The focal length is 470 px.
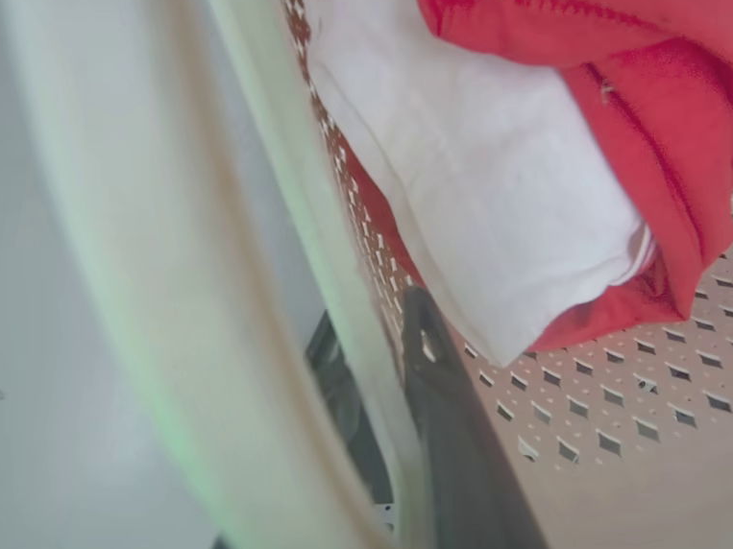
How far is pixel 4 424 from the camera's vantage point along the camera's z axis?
1.605 ft

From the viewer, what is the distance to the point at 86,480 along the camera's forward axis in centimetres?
52.1

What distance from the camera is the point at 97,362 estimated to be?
486 millimetres

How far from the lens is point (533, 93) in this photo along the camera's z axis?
0.428 ft

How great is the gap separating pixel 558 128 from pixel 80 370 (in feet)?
1.682

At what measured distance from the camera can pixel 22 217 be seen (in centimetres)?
44.4

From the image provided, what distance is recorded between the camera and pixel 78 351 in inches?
18.93

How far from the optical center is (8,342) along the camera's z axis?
18.45 inches

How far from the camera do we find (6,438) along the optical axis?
49.4 centimetres

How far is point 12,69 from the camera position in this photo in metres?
0.414

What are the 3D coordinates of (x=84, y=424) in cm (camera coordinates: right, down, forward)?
(-29.4, 15.7, 50.2)

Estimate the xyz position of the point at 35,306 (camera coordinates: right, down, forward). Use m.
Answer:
(-0.319, 0.031, 0.464)

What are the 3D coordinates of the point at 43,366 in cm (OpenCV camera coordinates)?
(-32.1, 9.2, 48.0)
